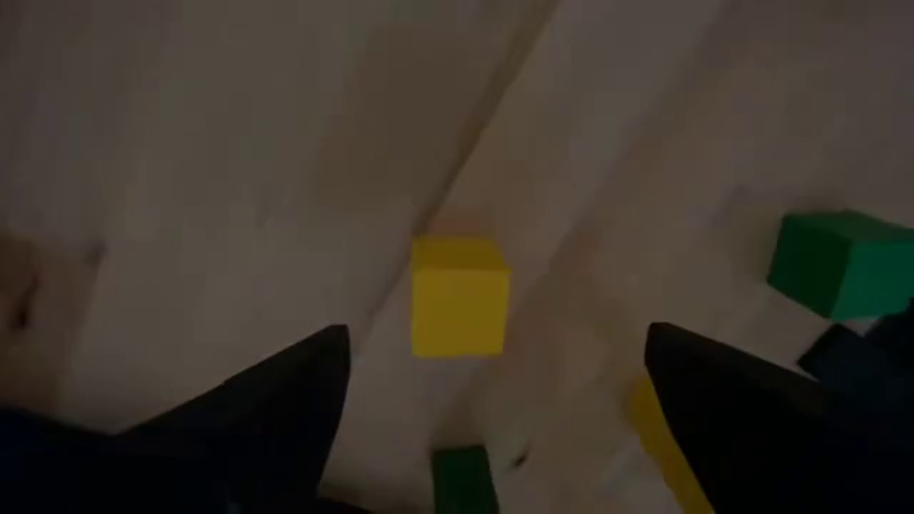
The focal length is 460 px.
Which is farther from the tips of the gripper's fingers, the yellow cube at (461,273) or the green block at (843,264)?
the green block
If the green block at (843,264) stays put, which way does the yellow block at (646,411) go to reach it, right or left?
right
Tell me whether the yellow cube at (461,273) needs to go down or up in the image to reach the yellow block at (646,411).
down
